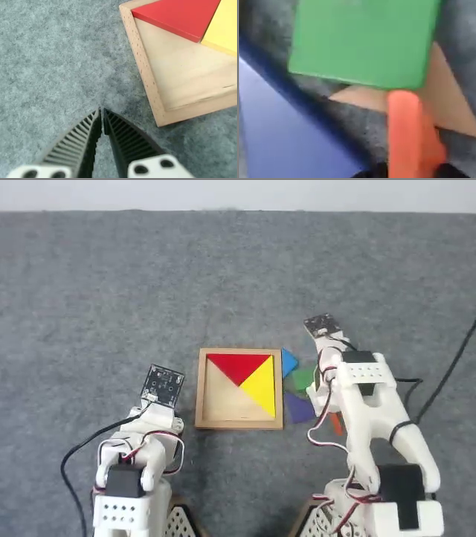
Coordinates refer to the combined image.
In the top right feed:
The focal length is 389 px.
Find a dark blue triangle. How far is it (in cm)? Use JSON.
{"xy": [287, 132], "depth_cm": 11.3}
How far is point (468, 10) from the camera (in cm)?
10.8
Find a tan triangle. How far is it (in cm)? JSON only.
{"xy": [454, 114], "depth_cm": 11.5}
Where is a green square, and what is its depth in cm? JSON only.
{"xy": [367, 12], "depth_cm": 9.9}
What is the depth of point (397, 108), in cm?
10.4
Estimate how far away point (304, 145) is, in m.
0.12
